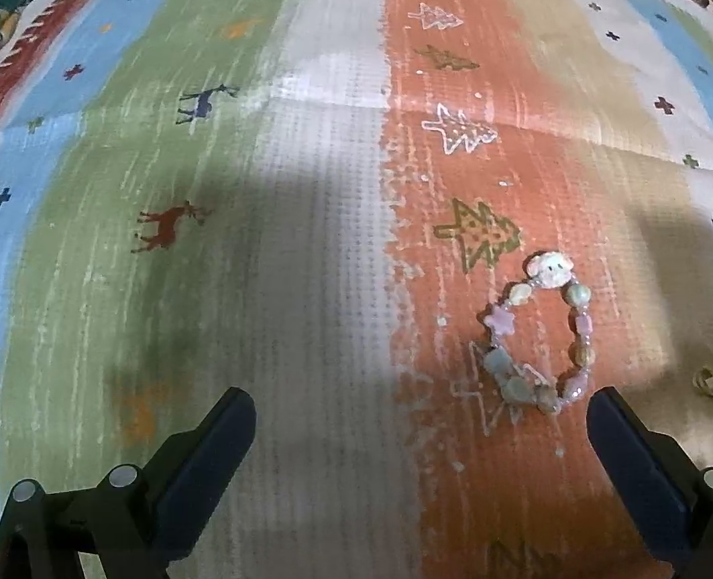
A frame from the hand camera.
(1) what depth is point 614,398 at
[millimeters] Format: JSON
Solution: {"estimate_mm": 87}
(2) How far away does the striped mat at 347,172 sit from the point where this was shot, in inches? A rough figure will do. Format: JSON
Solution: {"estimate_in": 7}
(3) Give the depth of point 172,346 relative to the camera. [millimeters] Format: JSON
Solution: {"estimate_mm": 151}
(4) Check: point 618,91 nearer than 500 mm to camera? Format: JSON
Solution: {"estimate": true}
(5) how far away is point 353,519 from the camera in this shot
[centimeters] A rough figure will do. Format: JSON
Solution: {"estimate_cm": 13}
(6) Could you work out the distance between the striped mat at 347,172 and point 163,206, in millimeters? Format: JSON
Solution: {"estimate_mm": 89}
